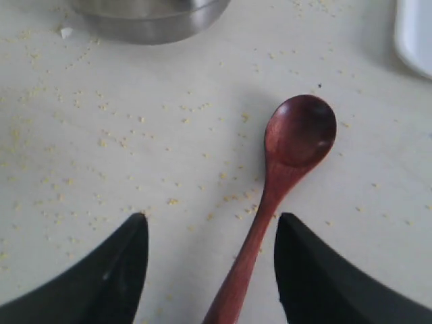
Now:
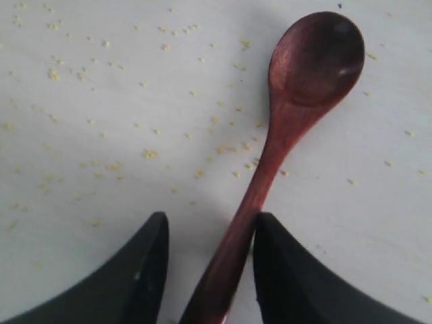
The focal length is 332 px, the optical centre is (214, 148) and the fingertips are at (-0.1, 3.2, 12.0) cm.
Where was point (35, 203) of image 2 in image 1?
[84, 237]
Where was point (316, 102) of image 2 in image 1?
[301, 163]
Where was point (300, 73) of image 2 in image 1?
[288, 140]
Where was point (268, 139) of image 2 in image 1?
[265, 190]
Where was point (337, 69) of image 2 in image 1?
[316, 140]
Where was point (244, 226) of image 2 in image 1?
[246, 259]
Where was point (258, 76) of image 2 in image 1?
[256, 141]
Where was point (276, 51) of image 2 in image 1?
[270, 123]
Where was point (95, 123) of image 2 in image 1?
[133, 178]
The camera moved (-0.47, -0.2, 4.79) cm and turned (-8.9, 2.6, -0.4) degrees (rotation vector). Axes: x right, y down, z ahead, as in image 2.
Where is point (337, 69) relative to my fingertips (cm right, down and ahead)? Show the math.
Same point in image 1: (316, 140)
Lens distortion: small
Corrected for the turn = (316, 140) rotated by (8.9, -2.6, 0.4) degrees = (301, 89)
Shift in x = 301 − 337 = -36 px
Pixels from centre = 301 − 214 = 87 px
Depth = (focal length × move right − pixels from centre × move ahead) / shift = (332 × (-0.47) − 87 × 4.79) / (-36) = (-156.04 − 416.73) / (-36) = -572.77 / (-36) = 15.9 cm
Right of the camera = (x − centre x) × depth / focal length = (337 − 214) × 15.9 / 332 = 5.9 cm
Down from the camera = (y − centre y) × depth / focal length = (69 − 148) × 15.9 / 332 = -3.8 cm
From the fingertips = (right, down, depth) − fingertips = (5.9, -3.8, 15.9) − (-0.1, 3.2, 12.0) = (6.0, -7.0, 3.9) cm
Between the fingers? no
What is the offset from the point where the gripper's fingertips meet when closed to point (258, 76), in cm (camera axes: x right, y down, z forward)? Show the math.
Same point in image 1: (256, 141)
Lens distortion: small
Corrected for the turn = (256, 141) rotated by (8.9, -2.6, 0.4) degrees = (241, 89)
Shift in x = 241 − 258 = -17 px
Pixels from centre = 241 − 214 = 27 px
Depth = (focal length × move right − pixels from centre × move ahead) / shift = (332 × (-0.47) − 27 × 4.79) / (-17) = (-156.04 − 129.33) / (-17) = -285.37 / (-17) = 16.8 cm
Right of the camera = (x − centre x) × depth / focal length = (258 − 214) × 16.8 / 332 = 2.2 cm
Down from the camera = (y − centre y) × depth / focal length = (76 − 148) × 16.8 / 332 = -3.6 cm
From the fingertips = (right, down, depth) − fingertips = (2.2, -3.6, 16.8) − (-0.1, 3.2, 12.0) = (2.3, -6.8, 4.8) cm
Between the fingers? no
